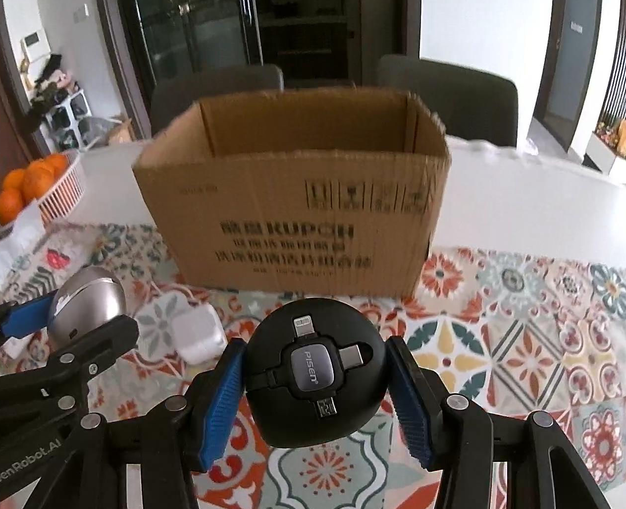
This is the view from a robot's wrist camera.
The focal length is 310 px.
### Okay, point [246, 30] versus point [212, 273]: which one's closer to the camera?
point [212, 273]

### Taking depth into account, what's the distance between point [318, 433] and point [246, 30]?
61.6 inches

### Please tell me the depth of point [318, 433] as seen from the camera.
3.7 inches

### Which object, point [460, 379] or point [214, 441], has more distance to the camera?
point [460, 379]

